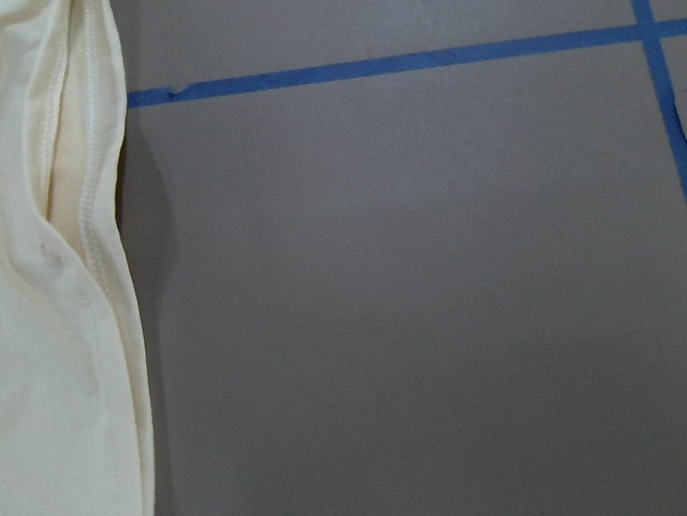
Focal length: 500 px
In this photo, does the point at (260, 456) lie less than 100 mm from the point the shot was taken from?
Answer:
no
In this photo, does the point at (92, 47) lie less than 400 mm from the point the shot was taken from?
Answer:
yes
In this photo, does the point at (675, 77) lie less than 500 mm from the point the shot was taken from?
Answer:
yes
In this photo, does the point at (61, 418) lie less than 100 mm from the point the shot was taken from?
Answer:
no
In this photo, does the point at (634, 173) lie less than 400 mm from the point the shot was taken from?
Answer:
yes
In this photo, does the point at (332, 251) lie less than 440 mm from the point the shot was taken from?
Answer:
yes
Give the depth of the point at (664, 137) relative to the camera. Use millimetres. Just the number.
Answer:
260
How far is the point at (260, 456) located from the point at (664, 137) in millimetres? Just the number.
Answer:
263
